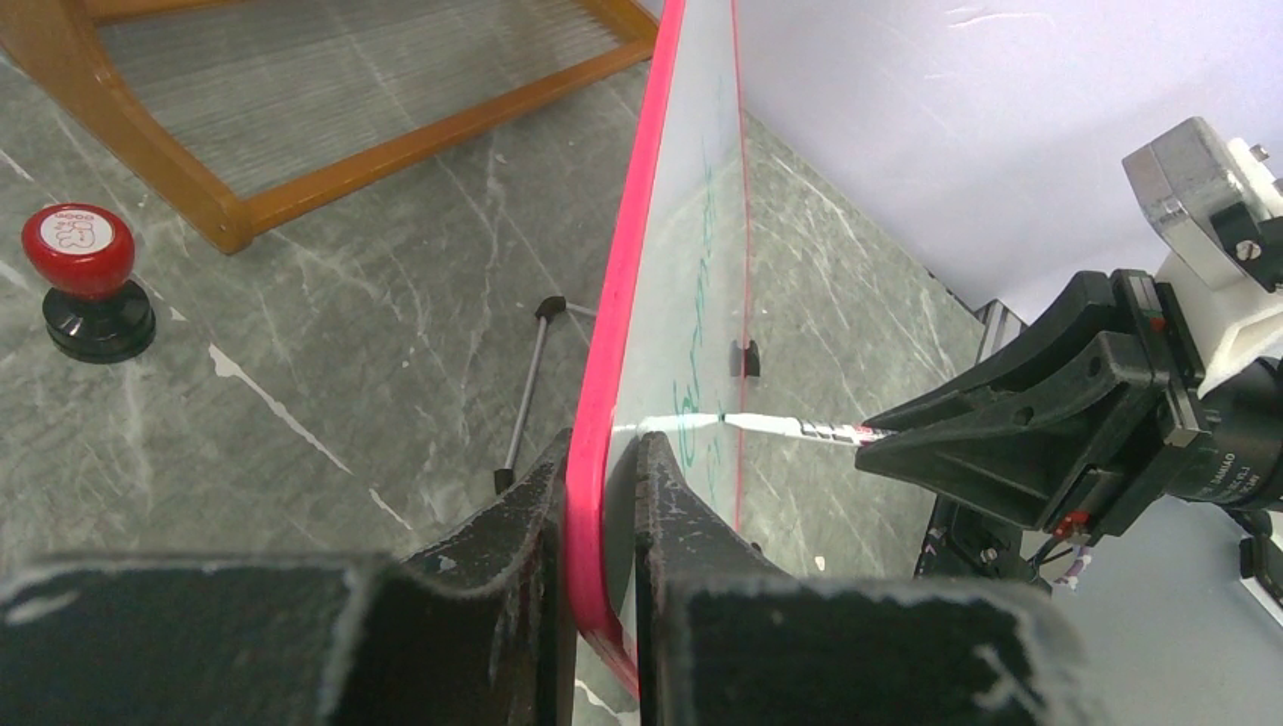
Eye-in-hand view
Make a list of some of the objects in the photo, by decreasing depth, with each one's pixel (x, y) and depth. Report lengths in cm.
black metal stand: [549, 307], 44.8 cm
wooden frame rack: [58, 43], 32.6 cm

